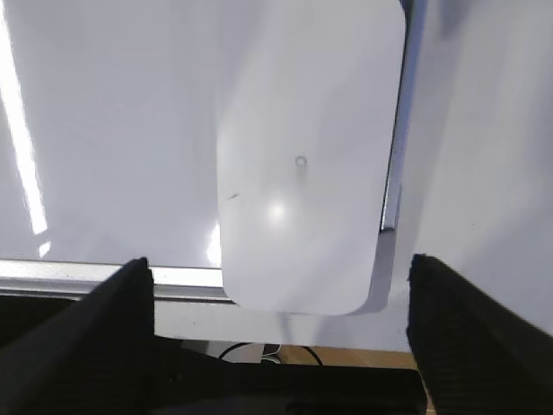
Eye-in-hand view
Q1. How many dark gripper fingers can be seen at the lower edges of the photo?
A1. Two dark gripper fingers can be seen.

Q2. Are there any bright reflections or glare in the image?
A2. Yes, there is a bright streak of glare on the glossy surface at the left and a smaller bright spot near the middle.

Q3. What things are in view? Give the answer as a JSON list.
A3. ["white rounded panel", "glossy white surface", "metal-looking strip", "dark gripper fingers", "dark cable"]

Q4. Is the spot at 308,155 at less than 10 cm from the camera? Return a boolean.
A4. false

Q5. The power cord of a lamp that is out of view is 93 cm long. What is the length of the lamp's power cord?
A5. 93 cm

